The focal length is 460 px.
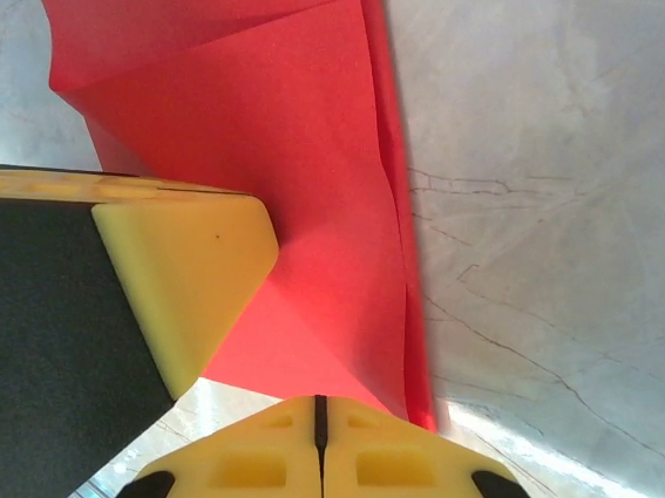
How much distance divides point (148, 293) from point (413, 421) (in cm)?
6.7

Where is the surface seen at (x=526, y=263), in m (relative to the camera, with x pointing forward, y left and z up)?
(0.078, -0.032, -0.002)

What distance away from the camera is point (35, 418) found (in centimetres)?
6.6

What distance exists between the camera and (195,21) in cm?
9.1

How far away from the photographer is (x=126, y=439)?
0.074 metres

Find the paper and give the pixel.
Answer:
(298, 141)

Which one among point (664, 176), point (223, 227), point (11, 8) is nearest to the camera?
point (664, 176)

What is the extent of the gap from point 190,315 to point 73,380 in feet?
0.065

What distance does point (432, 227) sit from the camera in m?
0.084

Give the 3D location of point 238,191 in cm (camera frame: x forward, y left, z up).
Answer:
(10.1, 2.1, 1.3)

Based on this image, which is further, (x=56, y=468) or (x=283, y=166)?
(x=283, y=166)

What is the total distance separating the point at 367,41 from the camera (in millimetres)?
75

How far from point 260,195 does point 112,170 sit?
5.6 cm

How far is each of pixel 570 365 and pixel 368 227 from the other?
1.69 inches

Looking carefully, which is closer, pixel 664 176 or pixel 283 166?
pixel 664 176

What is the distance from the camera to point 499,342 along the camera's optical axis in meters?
0.086

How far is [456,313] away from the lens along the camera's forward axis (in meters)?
0.089

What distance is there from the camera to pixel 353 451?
2.69 inches
